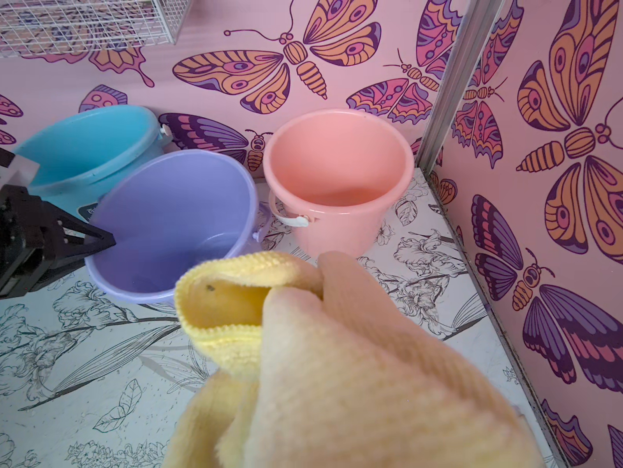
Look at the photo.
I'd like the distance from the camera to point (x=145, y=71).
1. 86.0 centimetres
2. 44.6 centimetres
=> 2
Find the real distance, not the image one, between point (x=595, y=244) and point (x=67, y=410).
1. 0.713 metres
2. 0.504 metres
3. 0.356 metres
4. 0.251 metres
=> 1
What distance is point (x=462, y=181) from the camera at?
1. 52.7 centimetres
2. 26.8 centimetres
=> 1
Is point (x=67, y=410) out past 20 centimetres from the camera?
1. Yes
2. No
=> 1
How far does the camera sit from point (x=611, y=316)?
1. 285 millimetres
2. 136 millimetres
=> 1
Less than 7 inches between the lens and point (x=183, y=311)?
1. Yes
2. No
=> 1
